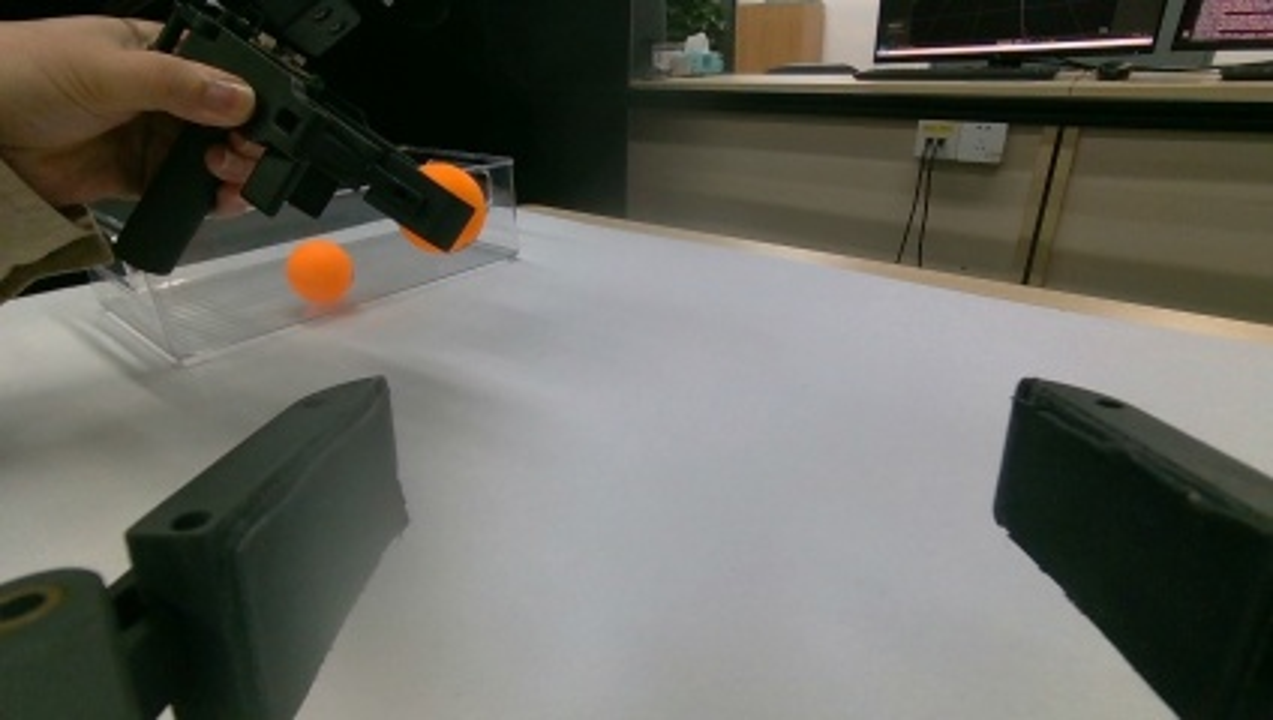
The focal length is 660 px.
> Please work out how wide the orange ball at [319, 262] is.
Somewhere near 1.5 inches.
